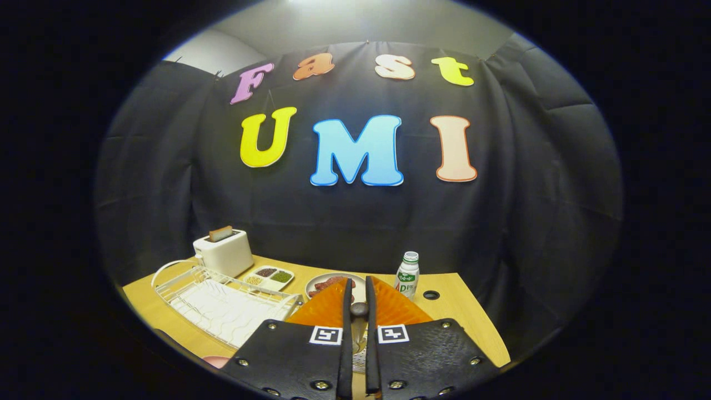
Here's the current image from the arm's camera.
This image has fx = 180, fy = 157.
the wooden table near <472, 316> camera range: 32.3 cm
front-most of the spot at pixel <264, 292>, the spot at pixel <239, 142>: The spot at pixel <264, 292>
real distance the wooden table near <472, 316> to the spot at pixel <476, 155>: 62.6 cm
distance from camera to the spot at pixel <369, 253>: 64.9 cm
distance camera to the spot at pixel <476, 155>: 56.5 cm
